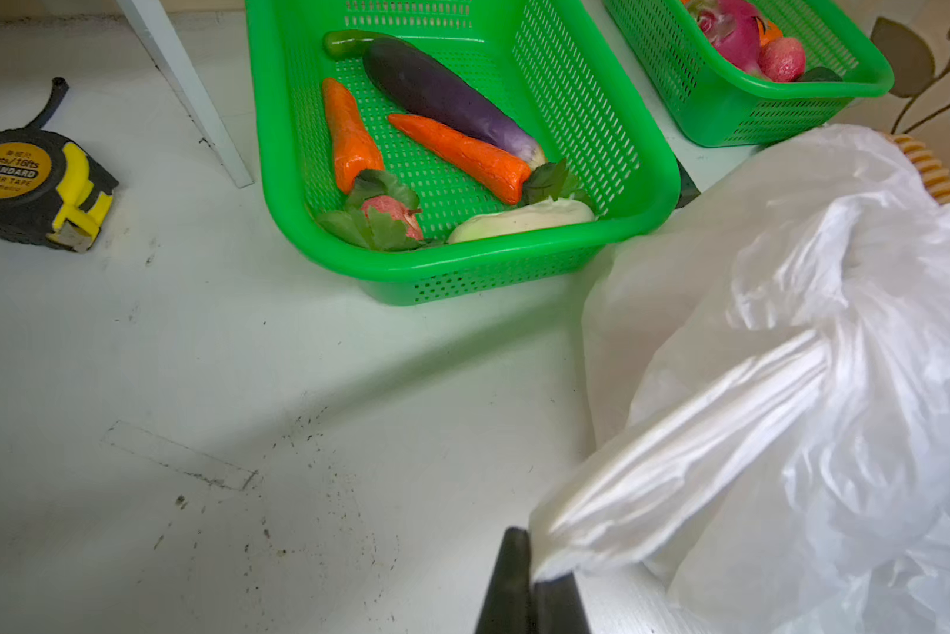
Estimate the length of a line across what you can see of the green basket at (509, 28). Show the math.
Actual size ≈ 26.3 cm
Opposite edges: (259, 144), (647, 111)
Apparent size = √((647 − 259)² + (144 − 111)²) = 389 px
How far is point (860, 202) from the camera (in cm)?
12.7
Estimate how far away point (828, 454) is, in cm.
10.2
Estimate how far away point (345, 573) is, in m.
0.22
